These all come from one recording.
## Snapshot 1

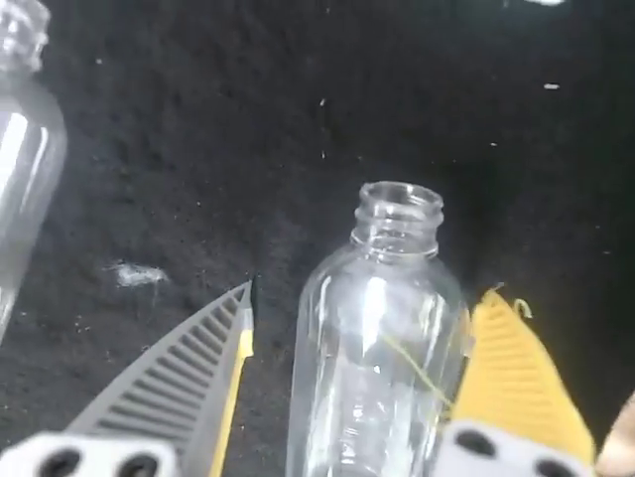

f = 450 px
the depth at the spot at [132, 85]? 12.6 centimeters
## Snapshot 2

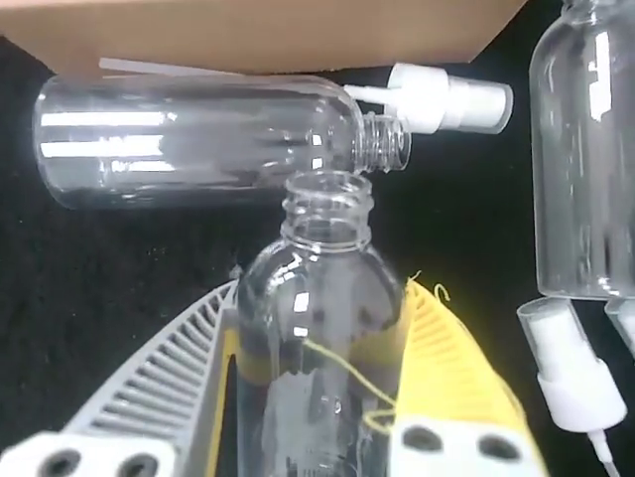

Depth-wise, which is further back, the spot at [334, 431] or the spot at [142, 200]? the spot at [142, 200]
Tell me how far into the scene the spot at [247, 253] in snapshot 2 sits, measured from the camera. 16.9 centimeters
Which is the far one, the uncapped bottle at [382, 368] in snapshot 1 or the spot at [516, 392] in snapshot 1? the uncapped bottle at [382, 368] in snapshot 1
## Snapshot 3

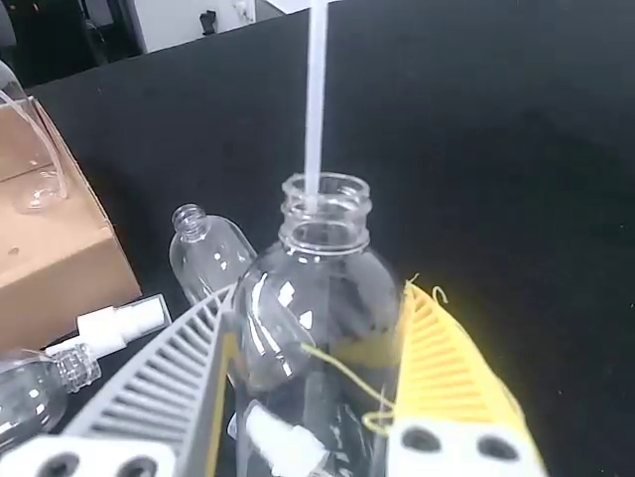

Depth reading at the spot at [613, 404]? 21.5 centimeters
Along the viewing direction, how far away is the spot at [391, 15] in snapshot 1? 11.3 centimeters
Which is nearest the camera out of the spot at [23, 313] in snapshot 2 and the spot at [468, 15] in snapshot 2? the spot at [468, 15] in snapshot 2
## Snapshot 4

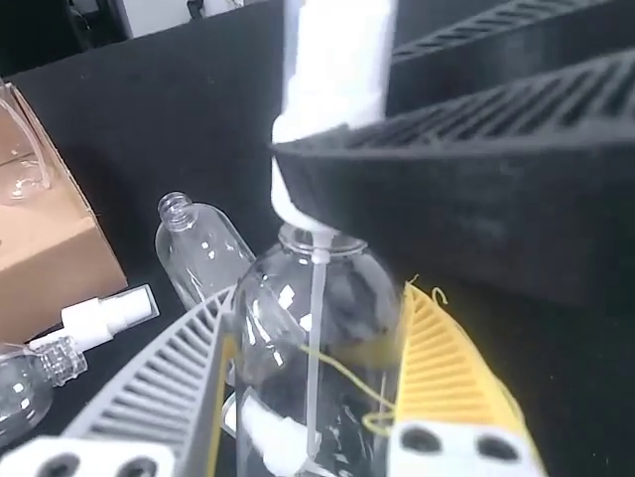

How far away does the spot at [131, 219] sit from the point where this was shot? 30.3 centimeters
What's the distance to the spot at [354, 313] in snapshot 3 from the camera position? 10.5 centimeters
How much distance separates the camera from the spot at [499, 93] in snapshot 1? 11.6 centimeters
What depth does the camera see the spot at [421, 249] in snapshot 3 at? 28.6 centimeters
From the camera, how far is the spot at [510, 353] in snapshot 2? 16.7 centimeters
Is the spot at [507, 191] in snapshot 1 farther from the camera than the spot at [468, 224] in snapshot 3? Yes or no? no
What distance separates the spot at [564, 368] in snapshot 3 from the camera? 22.8 centimeters
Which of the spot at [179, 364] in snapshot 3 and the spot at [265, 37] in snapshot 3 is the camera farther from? the spot at [265, 37] in snapshot 3
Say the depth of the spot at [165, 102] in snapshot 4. 40.4 centimeters
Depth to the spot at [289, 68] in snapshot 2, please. 15.4 centimeters
